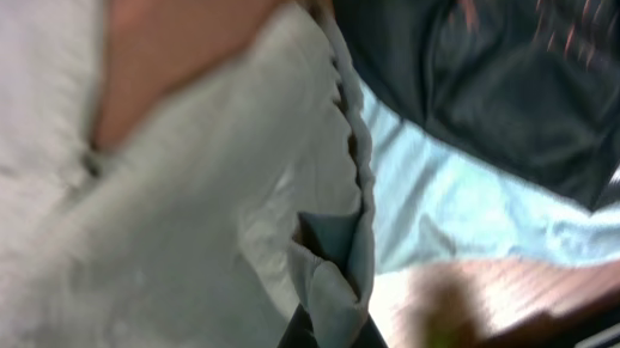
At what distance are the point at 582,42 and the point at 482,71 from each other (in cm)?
6.0

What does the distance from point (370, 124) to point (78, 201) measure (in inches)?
10.07

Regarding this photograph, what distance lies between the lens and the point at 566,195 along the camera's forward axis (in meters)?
0.245

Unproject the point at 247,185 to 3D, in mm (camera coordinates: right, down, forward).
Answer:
(-48, 9, 306)

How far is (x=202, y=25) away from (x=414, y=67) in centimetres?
16.1

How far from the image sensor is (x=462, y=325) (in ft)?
0.971

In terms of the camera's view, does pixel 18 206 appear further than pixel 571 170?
Yes

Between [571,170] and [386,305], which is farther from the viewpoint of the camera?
[386,305]

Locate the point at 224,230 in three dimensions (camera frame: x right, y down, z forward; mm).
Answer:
(-69, 46, 318)

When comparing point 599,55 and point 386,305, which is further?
point 386,305

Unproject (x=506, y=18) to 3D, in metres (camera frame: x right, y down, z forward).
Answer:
(0.121, -0.096, 0.233)

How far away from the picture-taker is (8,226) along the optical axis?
35.8 centimetres

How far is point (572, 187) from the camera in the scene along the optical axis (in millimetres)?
244

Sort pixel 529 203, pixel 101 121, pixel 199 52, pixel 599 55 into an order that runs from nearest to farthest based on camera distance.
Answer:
pixel 599 55 < pixel 529 203 < pixel 199 52 < pixel 101 121

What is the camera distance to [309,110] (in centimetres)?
27.9

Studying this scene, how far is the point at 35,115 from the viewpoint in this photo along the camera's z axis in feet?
1.114

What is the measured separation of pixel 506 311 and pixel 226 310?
22.4cm

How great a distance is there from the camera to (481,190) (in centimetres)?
27.3

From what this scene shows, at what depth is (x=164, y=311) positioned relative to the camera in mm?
340

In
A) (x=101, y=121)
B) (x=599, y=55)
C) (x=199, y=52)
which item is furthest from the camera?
(x=101, y=121)

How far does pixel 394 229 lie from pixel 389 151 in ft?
0.197

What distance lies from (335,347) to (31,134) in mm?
373

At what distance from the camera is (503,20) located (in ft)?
0.765
